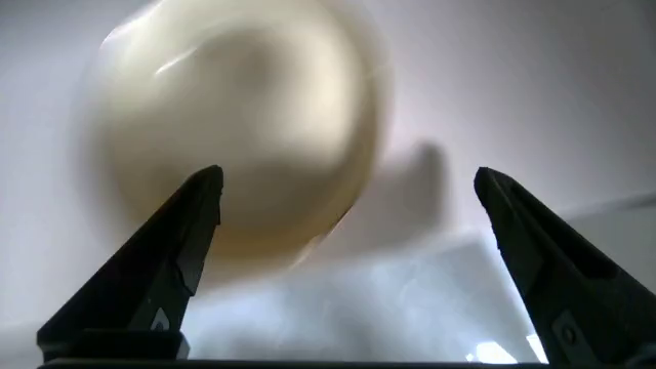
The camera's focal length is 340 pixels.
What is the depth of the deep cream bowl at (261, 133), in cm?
19.1
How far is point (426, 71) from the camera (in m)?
0.164
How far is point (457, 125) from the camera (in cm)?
15.8
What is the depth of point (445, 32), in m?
0.165
